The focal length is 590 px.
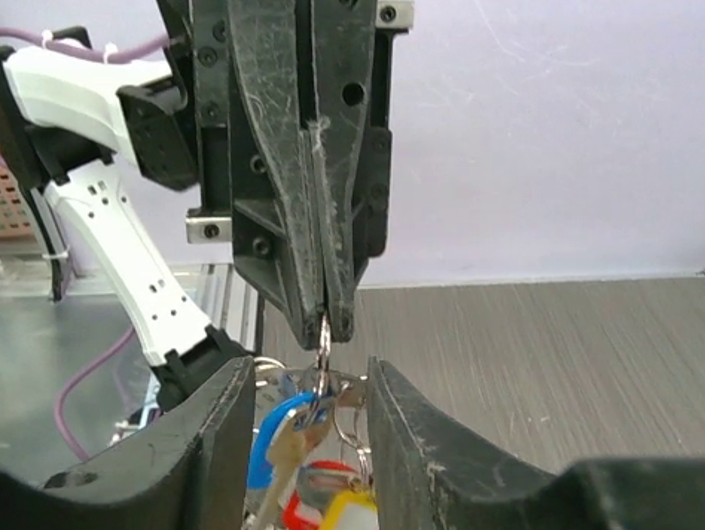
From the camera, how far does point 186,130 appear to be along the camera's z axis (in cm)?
31.5

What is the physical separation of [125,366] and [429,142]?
493mm

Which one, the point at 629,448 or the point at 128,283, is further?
the point at 629,448

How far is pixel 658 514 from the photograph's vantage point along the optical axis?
0.033 meters

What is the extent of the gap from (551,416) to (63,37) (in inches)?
24.59

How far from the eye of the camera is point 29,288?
0.842m

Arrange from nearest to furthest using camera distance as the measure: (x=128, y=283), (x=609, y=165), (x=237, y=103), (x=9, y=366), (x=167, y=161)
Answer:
(x=237, y=103), (x=167, y=161), (x=128, y=283), (x=9, y=366), (x=609, y=165)

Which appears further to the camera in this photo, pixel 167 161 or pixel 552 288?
pixel 552 288

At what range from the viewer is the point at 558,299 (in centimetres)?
84.3

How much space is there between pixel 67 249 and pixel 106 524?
0.887 meters

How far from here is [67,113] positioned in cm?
42.2

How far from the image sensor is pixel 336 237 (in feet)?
0.542

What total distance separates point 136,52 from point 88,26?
12.79 inches

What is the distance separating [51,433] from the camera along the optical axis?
64.0cm

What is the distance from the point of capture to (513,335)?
30.93 inches

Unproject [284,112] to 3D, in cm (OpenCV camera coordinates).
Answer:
(-2.1, -4.7, 18.3)

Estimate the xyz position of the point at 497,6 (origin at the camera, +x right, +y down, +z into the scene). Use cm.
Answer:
(16.5, -29.5, 69.6)

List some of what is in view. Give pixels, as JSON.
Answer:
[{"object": "keyring", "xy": [326, 334]}, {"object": "red tag", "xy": [301, 512]}, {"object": "blue tag", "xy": [269, 436]}]
